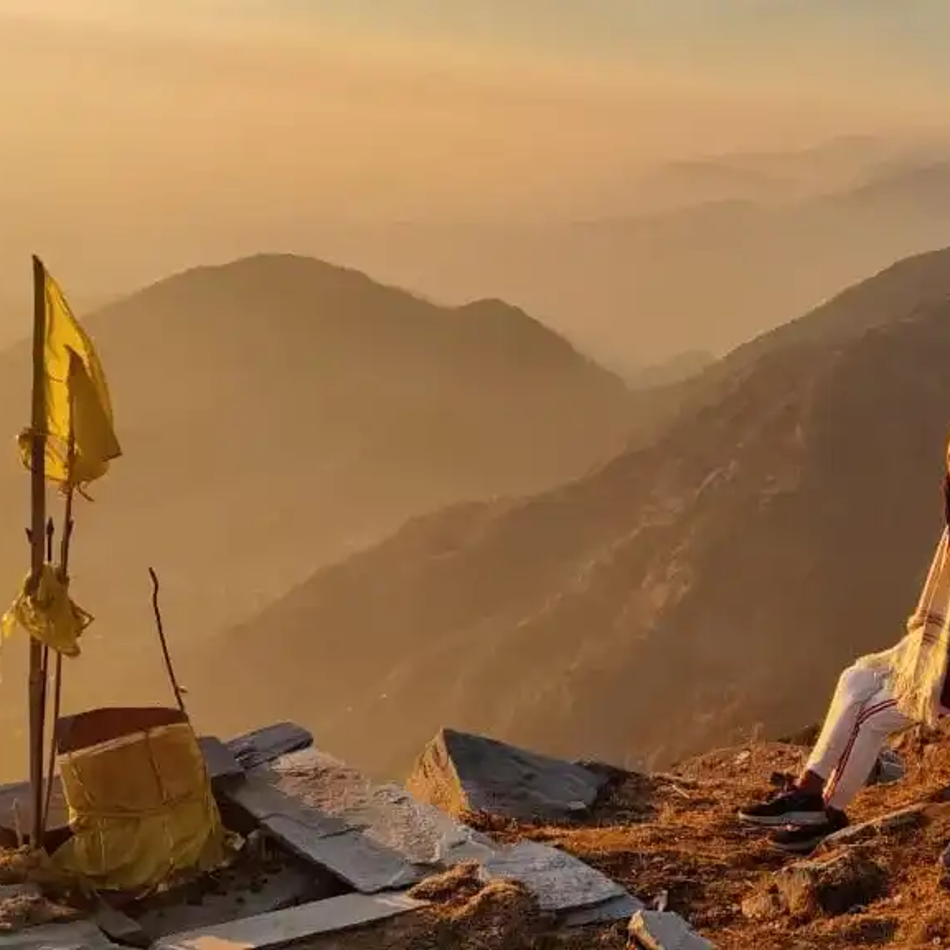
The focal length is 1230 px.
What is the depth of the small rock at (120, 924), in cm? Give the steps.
Endpoints: (93, 909), (147, 946)
Actual size ≈ 28.1 cm
Apparent size = √((147 − 93)² + (946 − 909)²) = 65 px
Distance = focal length × actual size ÷ apparent size = 1230 × 28.1 ÷ 65 = 531.7 cm
